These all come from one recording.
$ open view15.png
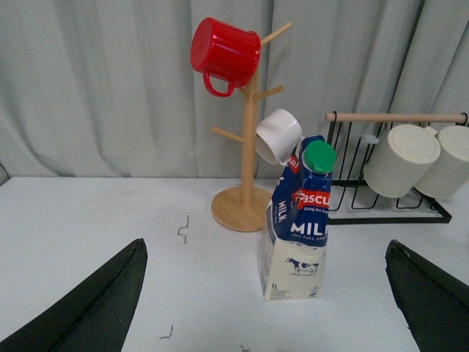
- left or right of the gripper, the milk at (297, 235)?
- Right
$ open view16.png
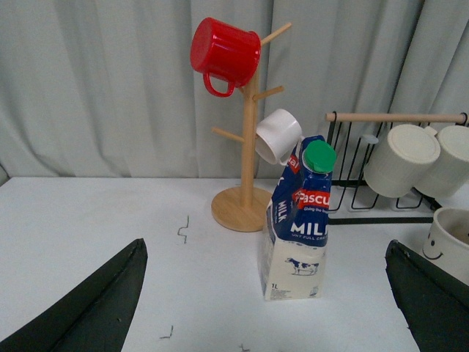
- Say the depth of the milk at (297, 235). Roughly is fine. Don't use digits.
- Twelve inches
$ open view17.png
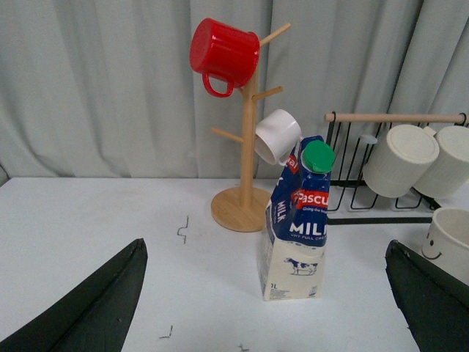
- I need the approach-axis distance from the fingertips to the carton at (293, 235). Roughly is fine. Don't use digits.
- Six inches
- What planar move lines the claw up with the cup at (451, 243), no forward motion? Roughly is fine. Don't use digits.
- Right: ten inches / down: seven inches
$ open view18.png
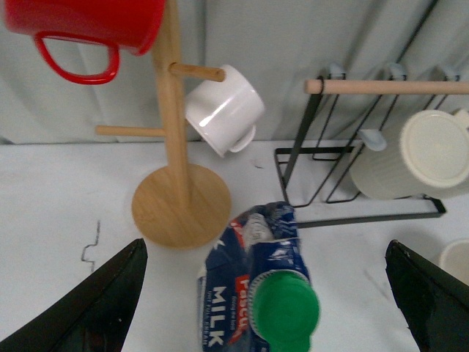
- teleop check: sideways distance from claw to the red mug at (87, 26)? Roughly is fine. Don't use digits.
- Left: three inches
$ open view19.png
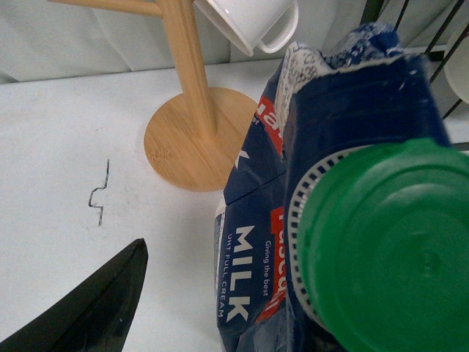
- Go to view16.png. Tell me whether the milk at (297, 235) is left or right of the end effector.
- Right
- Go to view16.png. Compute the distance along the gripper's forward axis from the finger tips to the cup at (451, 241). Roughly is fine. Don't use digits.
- Eight inches
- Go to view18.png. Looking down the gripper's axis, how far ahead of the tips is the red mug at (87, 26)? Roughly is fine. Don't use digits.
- Four inches
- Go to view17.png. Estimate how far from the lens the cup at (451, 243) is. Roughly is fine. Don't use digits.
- Fourteen inches
